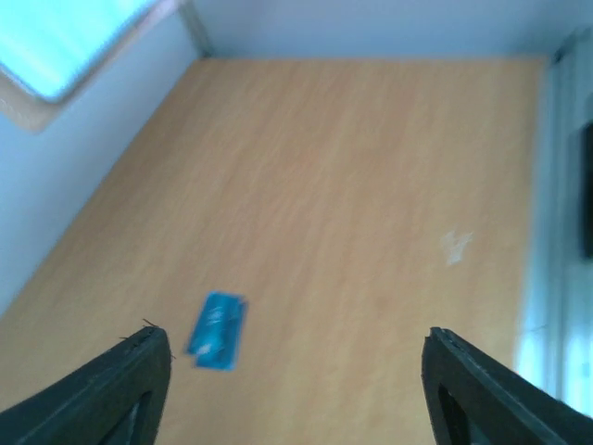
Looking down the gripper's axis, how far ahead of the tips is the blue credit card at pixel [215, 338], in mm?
The blue credit card at pixel [215, 338]: 261 mm.
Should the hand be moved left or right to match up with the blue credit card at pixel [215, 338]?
Hmm, left.
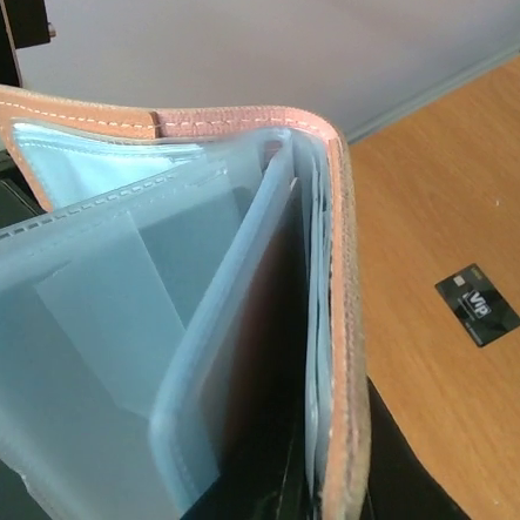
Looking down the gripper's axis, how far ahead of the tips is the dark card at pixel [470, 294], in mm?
The dark card at pixel [470, 294]: 349 mm.
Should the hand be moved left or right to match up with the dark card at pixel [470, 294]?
Hmm, right.
